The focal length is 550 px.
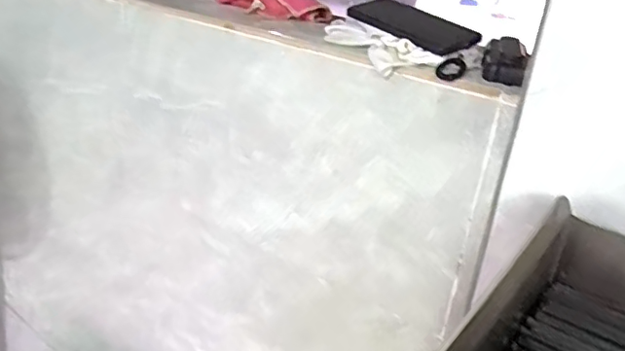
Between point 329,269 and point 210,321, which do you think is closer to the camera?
point 329,269

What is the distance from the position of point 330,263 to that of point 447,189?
20.3 centimetres

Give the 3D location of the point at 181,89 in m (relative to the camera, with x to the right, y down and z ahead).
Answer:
(-0.196, -0.129, 0.832)

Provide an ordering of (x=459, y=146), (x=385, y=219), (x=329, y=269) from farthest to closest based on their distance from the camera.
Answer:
(x=329, y=269), (x=385, y=219), (x=459, y=146)

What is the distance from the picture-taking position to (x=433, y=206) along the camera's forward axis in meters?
0.625

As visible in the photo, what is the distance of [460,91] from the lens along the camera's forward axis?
0.569 m

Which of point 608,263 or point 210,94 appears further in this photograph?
point 210,94

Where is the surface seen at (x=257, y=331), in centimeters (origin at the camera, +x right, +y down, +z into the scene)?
(-8.2, 23.4, 84.3)

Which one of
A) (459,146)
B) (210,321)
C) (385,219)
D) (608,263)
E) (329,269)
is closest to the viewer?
(608,263)

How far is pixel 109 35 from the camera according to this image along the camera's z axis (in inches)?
36.19

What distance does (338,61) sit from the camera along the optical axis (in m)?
0.642

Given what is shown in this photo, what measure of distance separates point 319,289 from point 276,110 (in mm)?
248

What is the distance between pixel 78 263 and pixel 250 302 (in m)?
0.471

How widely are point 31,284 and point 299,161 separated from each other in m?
0.845

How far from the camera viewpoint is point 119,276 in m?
1.069

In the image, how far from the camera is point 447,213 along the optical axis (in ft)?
2.022

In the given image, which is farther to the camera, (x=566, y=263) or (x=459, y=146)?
(x=459, y=146)

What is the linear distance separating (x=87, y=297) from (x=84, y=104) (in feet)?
1.283

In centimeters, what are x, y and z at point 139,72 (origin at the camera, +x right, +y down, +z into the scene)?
(-27.1, -16.2, 87.3)

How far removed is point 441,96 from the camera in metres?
0.583

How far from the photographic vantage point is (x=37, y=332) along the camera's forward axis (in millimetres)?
1229

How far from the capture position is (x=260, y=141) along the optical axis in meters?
0.760

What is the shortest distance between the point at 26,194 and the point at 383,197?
89.0 cm
